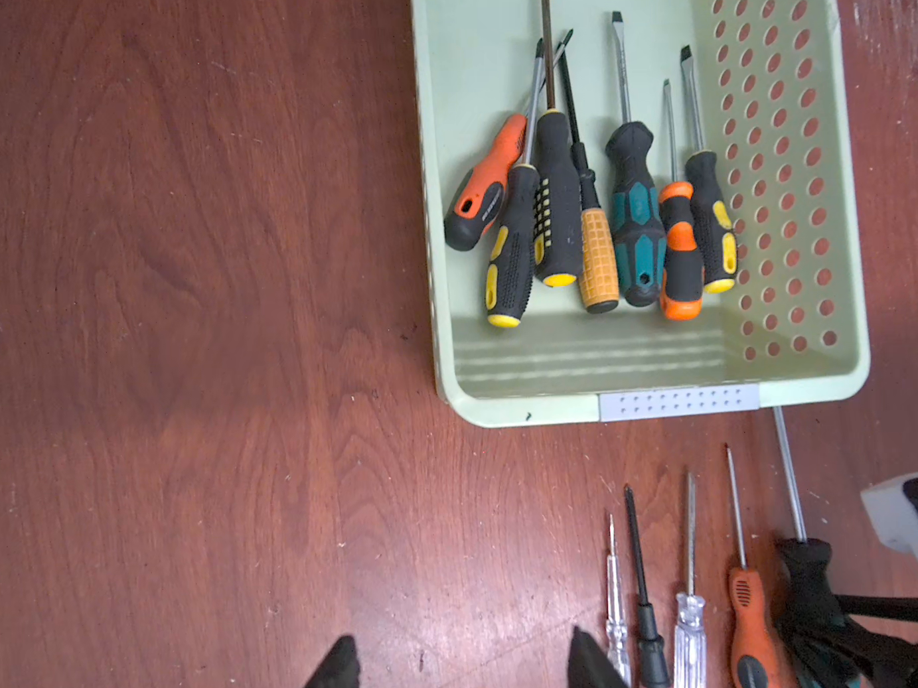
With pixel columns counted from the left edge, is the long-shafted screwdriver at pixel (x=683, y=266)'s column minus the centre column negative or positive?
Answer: Positive
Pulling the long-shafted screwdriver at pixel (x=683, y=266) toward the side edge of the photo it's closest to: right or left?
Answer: Right
